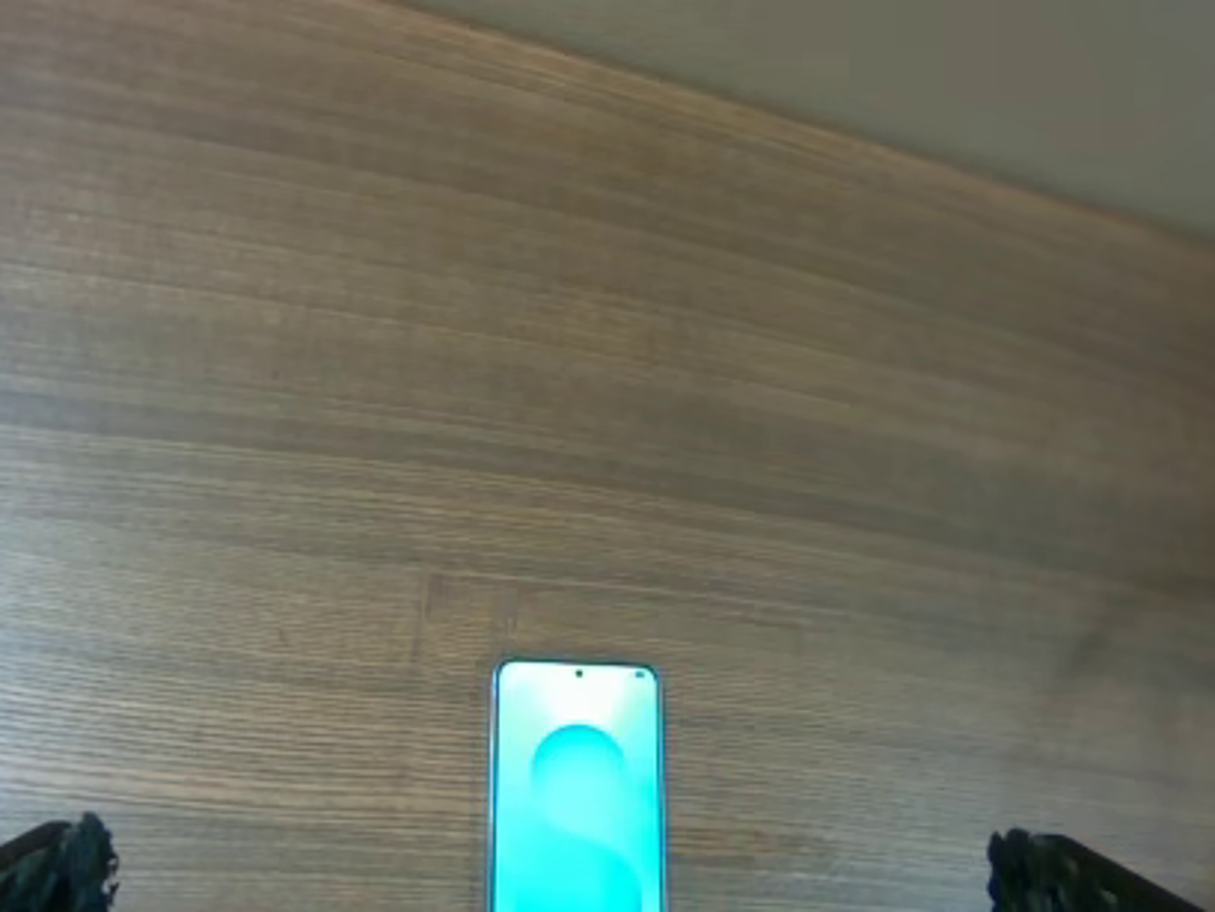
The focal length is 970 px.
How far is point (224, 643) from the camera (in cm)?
36.3
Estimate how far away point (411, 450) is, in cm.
40.6
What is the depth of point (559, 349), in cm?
43.9
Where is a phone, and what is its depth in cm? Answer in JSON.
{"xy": [574, 812], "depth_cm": 37.6}
